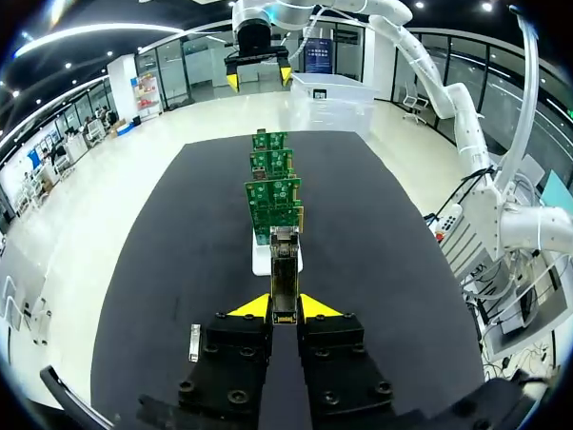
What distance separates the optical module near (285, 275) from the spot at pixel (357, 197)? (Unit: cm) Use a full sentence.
A straight line from the optical module near (285, 275) to the spot at pixel (357, 197) would be 37.9 centimetres long.

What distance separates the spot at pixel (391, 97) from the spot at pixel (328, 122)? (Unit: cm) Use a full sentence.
A straight line from the spot at pixel (391, 97) to the spot at pixel (328, 122) would be 370.3 centimetres long.

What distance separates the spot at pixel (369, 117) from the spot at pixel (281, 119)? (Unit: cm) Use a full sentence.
A straight line from the spot at pixel (369, 117) to the spot at pixel (281, 119) would be 154.5 centimetres long.

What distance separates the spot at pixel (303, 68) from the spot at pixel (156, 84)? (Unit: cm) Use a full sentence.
A straight line from the spot at pixel (303, 68) to the spot at pixel (156, 84) would be 409.7 centimetres long.

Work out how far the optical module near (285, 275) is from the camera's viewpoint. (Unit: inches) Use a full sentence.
Along the camera's viewing axis, the optical module near (285, 275) is 4.2 inches out.

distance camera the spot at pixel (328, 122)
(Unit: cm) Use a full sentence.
The camera is separated from the spot at pixel (328, 122) by 227.6 centimetres.

